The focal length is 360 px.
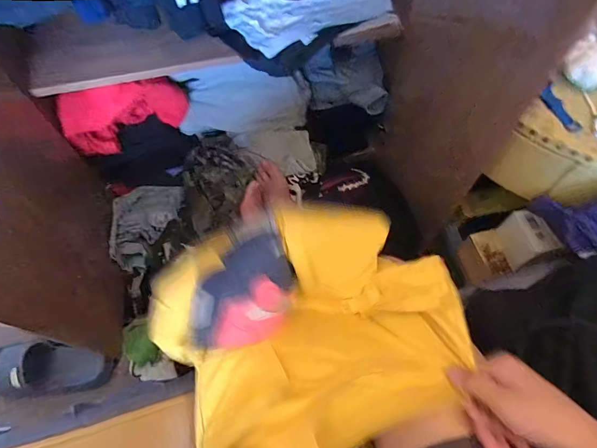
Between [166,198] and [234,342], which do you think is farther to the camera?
[166,198]

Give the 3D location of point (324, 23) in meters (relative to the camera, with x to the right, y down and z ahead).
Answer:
(0.061, -0.454, 0.809)

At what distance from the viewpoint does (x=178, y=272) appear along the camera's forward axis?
444 mm

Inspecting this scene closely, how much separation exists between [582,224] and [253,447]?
0.574 m

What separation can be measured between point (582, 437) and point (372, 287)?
0.799ft

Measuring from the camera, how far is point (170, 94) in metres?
0.960

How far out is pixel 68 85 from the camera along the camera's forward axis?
31.13 inches

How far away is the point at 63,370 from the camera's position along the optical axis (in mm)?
881

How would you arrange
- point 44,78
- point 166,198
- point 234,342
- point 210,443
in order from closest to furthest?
point 210,443 → point 234,342 → point 44,78 → point 166,198

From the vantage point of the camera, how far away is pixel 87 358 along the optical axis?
0.909 metres

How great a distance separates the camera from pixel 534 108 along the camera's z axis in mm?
565

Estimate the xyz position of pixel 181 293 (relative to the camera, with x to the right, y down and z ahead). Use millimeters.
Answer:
(-137, 83, 437)

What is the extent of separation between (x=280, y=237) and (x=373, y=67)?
0.720m

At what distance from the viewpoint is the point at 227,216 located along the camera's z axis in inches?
35.78

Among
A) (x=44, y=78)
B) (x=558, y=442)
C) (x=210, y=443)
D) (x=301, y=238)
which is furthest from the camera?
(x=44, y=78)

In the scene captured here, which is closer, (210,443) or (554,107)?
(210,443)

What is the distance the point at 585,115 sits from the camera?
55.2 centimetres

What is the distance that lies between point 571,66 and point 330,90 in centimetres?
60.7

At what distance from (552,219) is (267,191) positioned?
63.1cm

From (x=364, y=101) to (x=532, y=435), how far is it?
90.8 cm

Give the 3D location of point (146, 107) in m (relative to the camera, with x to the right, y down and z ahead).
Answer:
(-0.386, -0.298, 0.951)

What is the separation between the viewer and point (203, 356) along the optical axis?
0.415 metres

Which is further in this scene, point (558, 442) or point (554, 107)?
point (554, 107)
